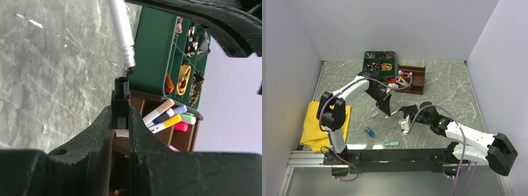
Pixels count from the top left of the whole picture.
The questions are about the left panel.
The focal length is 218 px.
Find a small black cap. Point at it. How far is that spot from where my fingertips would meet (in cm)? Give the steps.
Where the fingertips would meet: pixel (120, 111), depth ≈ 14.9 cm
Small black cap: pixel (122, 86), depth ≈ 13.2 cm
Forward = object depth − fingertip depth = 13.2 − 14.9 = -1.7 cm
Right of the fingertips ≈ 0.2 cm
Down from the fingertips ≈ -1.7 cm
Distance = √(forward² + right² + down²) = √((-1.7)² + 0.2² + (-1.7)²) = 2.4 cm
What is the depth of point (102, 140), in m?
0.09
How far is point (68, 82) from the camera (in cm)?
30.4
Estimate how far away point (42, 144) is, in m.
0.28
